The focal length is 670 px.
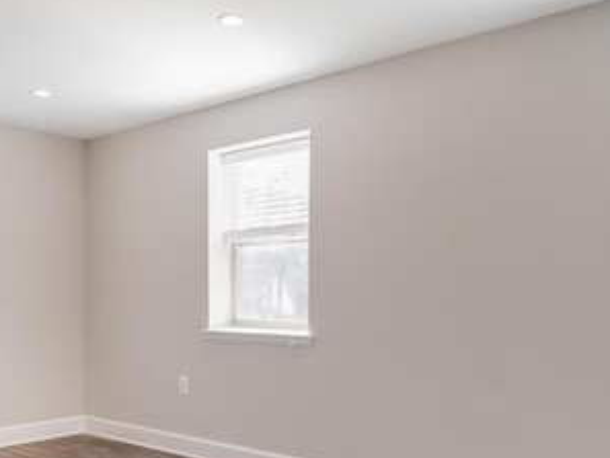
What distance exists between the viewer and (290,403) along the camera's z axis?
3.98 meters

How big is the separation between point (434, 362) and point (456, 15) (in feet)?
5.42

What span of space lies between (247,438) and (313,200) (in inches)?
61.8

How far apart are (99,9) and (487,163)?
1.92 metres

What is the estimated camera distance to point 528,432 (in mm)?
3024

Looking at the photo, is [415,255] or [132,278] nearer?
[415,255]

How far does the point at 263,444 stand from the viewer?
4.09 metres

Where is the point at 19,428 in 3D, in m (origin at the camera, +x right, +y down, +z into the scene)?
(-2.15, 1.51, 4.96)

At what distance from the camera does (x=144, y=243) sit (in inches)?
198

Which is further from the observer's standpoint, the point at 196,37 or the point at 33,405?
the point at 33,405

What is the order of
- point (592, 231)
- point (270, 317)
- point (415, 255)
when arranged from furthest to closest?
point (270, 317), point (415, 255), point (592, 231)

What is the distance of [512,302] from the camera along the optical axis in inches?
123

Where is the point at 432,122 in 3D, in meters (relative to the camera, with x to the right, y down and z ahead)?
(0.65, -0.53, 3.50)

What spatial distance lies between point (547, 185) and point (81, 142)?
389 centimetres

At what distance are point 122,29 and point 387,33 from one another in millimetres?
1279

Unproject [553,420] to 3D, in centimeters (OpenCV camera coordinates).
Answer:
(112, 86, 296)

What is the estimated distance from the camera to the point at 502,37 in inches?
129

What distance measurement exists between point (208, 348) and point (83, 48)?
6.63 feet

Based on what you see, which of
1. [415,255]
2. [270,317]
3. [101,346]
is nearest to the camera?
[415,255]

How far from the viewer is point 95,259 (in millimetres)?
5410

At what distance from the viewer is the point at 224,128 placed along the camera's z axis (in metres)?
4.56

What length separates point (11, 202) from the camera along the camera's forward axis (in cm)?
507
